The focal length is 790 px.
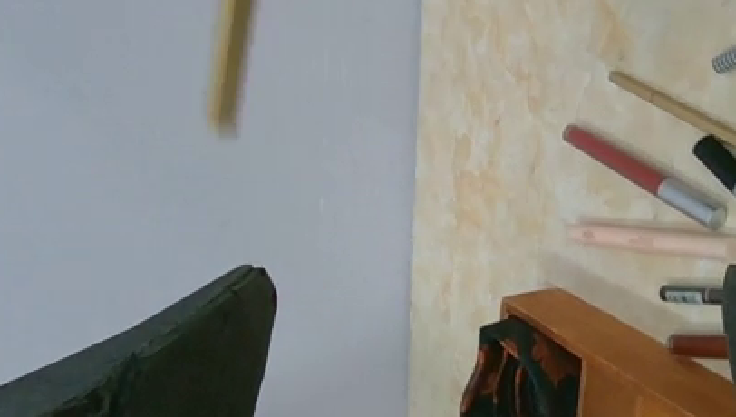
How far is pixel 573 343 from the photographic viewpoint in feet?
1.455

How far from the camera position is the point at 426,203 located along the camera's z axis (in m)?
0.702

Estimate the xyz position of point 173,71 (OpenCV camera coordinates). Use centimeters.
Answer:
(-14.6, -10.5, 62.5)

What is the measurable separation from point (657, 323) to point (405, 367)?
351 mm

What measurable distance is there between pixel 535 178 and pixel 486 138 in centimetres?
6.9

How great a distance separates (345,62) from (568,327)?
1.056 ft

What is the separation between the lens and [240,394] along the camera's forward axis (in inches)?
5.21

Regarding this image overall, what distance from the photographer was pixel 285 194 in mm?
681

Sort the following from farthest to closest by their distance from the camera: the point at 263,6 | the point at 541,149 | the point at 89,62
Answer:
the point at 263,6 → the point at 89,62 → the point at 541,149

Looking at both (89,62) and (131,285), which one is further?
(131,285)

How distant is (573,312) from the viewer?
0.483 meters

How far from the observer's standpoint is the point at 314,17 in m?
0.658

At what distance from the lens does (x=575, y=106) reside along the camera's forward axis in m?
0.500

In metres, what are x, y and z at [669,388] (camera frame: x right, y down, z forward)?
(0.155, 0.094, 0.389)

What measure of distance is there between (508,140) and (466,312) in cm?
15.6

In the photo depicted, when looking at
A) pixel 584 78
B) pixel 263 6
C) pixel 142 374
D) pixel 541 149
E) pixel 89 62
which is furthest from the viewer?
pixel 263 6

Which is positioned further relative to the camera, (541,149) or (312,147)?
(312,147)

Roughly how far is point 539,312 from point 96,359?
0.408 metres

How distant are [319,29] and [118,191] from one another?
20.2cm

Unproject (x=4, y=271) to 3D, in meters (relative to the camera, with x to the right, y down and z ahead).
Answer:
(-0.255, 0.044, 0.607)

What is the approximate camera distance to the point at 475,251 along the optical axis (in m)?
0.628

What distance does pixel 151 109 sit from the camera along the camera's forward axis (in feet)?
2.048

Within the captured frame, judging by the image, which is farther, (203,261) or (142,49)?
(203,261)
